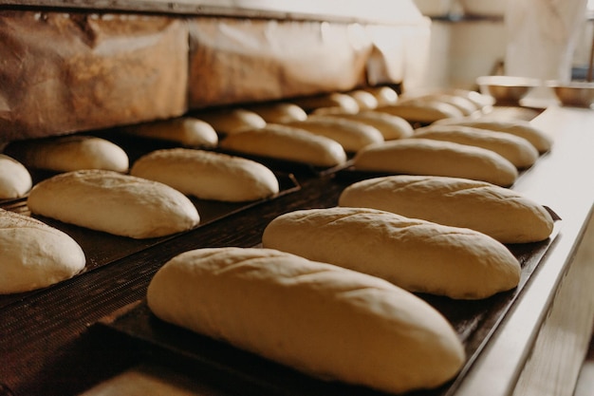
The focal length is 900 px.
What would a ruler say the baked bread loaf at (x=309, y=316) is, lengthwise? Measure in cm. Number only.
30.4

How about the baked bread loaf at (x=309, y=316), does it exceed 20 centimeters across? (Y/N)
N.

